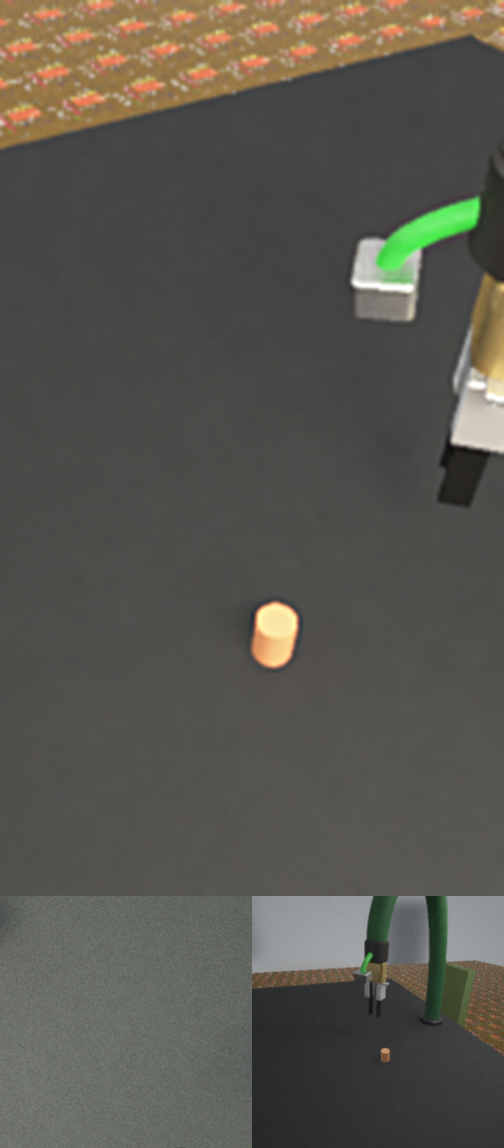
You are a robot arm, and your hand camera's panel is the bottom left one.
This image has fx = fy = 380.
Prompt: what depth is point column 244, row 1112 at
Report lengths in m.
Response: 0.224 meters.

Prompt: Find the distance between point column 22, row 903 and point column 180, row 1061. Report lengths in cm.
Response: 12.4 centimeters.

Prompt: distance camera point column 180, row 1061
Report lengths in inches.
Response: 8.7 inches.

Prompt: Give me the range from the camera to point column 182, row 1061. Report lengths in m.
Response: 0.221 meters.

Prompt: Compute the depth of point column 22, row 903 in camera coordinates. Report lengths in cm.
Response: 21.2 centimeters.

